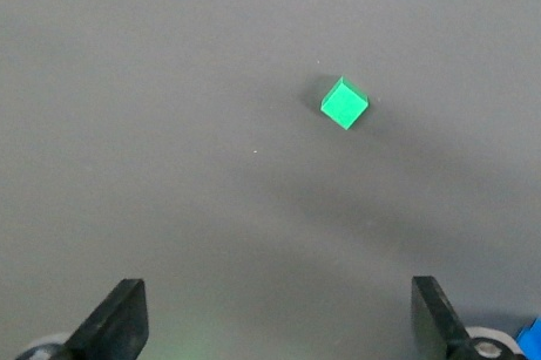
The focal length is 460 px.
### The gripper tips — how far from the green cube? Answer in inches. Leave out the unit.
12.7

